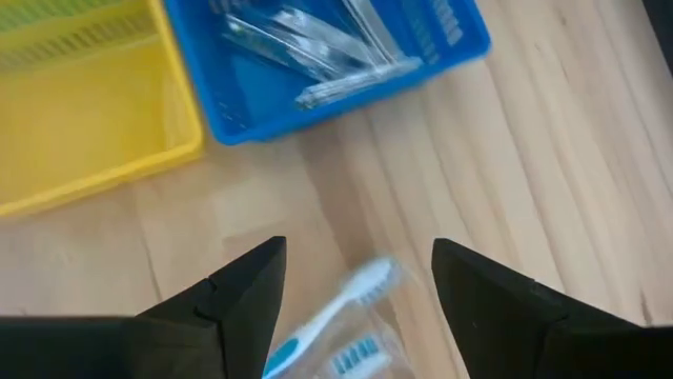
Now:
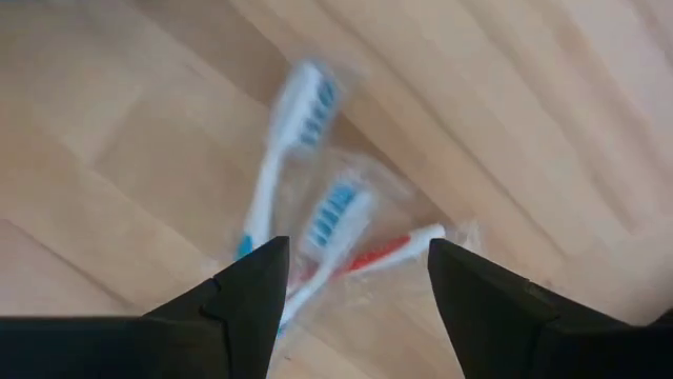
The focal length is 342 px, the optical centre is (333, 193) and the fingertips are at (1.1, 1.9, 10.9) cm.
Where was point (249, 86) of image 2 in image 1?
[346, 253]
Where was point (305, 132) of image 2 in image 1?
[365, 297]
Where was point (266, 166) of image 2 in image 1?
[333, 303]
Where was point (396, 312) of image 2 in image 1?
out of view
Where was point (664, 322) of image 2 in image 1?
out of view
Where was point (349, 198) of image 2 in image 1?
[374, 351]
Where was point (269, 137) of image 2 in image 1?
[344, 288]
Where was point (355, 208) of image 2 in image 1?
[374, 360]
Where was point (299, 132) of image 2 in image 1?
[362, 295]
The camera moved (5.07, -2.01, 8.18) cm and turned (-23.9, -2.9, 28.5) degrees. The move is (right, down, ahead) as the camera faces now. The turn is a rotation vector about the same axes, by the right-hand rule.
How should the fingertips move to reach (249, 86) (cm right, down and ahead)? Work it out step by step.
In image 1: (346, 253)
Lens distortion: small
Without the rotation = (346, 253) rotated by (23.9, 2.9, -28.5) degrees = (355, 96)
Shift in x = 355 - 249 = 106 px
Pixels from centre = 355 - 333 = 22 px
Depth = (focal length * move right - pixels from centre * move ahead) / shift = (342 * 5.07 - 22 * 8.18) / 106 = (1733.94 - 179.96) / 106 = 1553.98 / 106 = 14.7 cm
Right of the camera = (x - centre x) * depth / focal length = (249 - 333) * 14.7 / 342 = -3.6 cm
Down from the camera = (y - centre y) * depth / focal length = (86 - 193) * 14.7 / 342 = -4.6 cm
From the fingertips = (right, down, depth) - fingertips = (-3.6, -4.6, 14.7) - (1.1, 1.9, 10.9) = (-4.7, -6.5, 3.8) cm
Between the fingers? no
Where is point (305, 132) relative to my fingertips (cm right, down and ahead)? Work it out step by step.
In image 1: (365, 297)
Lens distortion: small
Without the rotation = (365, 297) rotated by (23.9, 2.9, -28.5) degrees = (391, 125)
Shift in x = 391 - 305 = 86 px
Pixels from centre = 391 - 333 = 58 px
Depth = (focal length * move right - pixels from centre * move ahead) / shift = (342 * 5.07 - 58 * 8.18) / 86 = (1733.94 - 474.44) / 86 = 1259.5 / 86 = 14.6 cm
Right of the camera = (x - centre x) * depth / focal length = (305 - 333) * 14.6 / 342 = -1.2 cm
Down from the camera = (y - centre y) * depth / focal length = (132 - 193) * 14.6 / 342 = -2.6 cm
From the fingertips = (right, down, depth) - fingertips = (-1.2, -2.6, 14.6) - (1.1, 1.9, 10.9) = (-2.3, -4.5, 3.7) cm
Between the fingers? no
